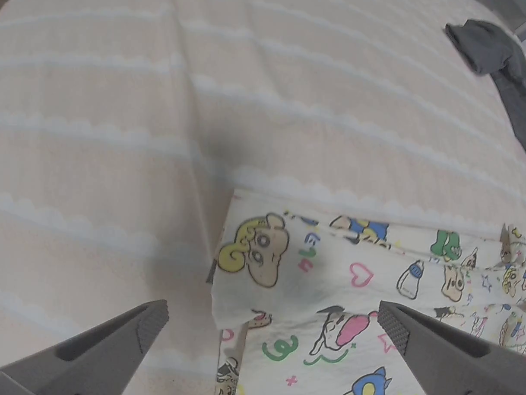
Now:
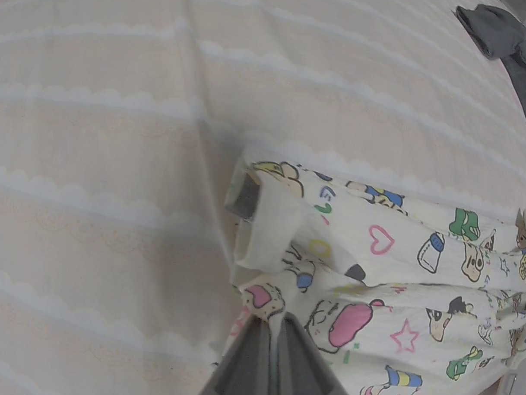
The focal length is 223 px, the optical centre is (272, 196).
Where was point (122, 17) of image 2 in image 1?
[119, 47]
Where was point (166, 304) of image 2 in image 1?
[167, 325]
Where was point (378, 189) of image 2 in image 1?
[362, 222]
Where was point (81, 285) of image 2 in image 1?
[90, 308]
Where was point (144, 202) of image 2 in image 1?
[146, 234]
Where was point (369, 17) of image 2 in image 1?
[358, 43]
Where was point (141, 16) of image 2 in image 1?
[137, 47]
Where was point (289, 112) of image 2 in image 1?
[278, 146]
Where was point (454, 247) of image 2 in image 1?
[433, 272]
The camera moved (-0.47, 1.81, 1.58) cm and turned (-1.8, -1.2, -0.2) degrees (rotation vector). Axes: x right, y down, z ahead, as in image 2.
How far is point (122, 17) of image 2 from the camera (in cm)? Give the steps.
In image 1: (119, 47)
Lens distortion: too large to triangulate
Depth by eye ≈ 15.2 cm
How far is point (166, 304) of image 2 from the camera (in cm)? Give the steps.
In image 1: (167, 325)
Lens distortion: too large to triangulate
Depth by eye ≈ 12.3 cm
